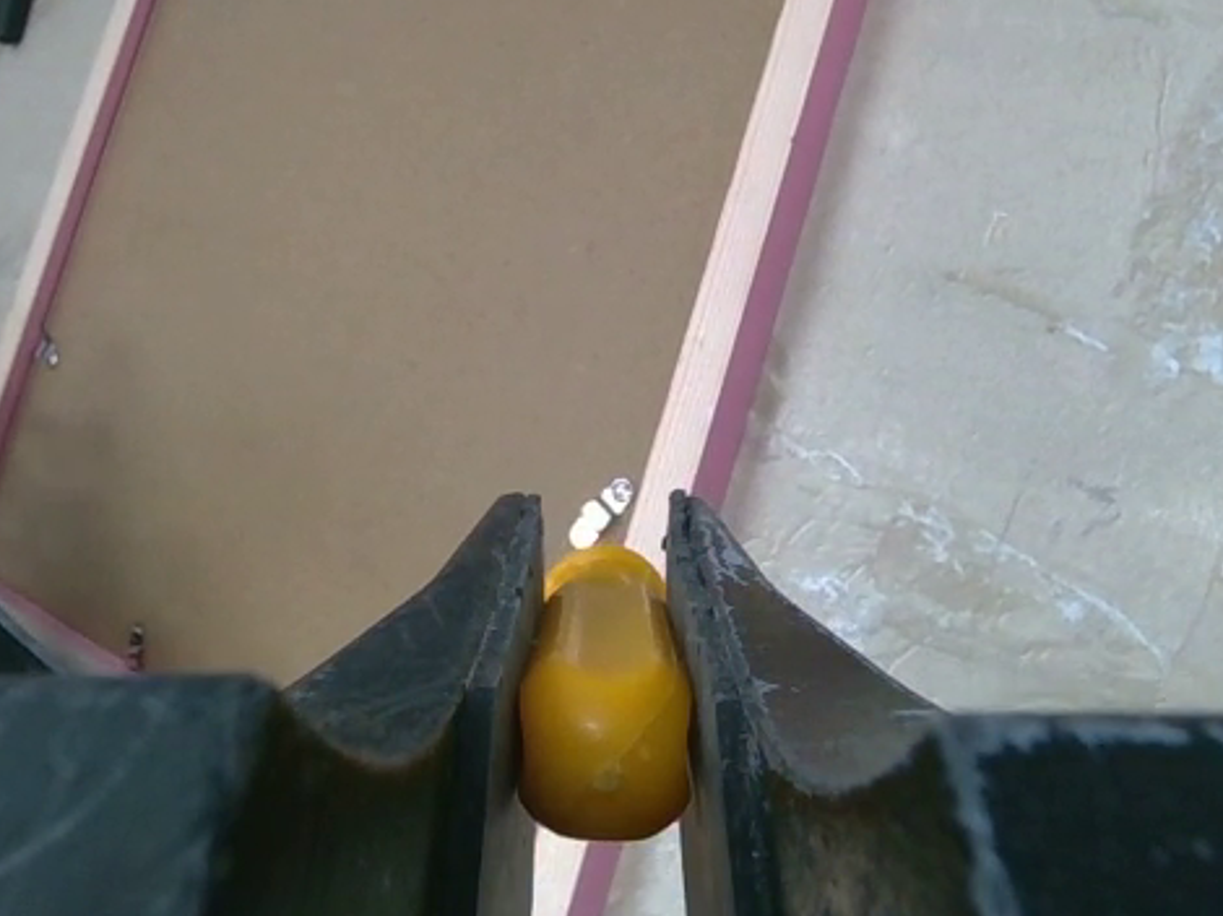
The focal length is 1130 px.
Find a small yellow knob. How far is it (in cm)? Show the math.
Position in the image: (607, 703)
Edge pixels: (521, 693), (688, 693)
Span in the image = 688 − 521 = 167 px
Physical span ≈ 1.2 cm
Distance = focal length × physical span ÷ span in the image = 1130 × 1.2 ÷ 167 = 8.1 cm
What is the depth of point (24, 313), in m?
0.473
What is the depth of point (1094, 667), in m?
0.258
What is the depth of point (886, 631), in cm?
28.4
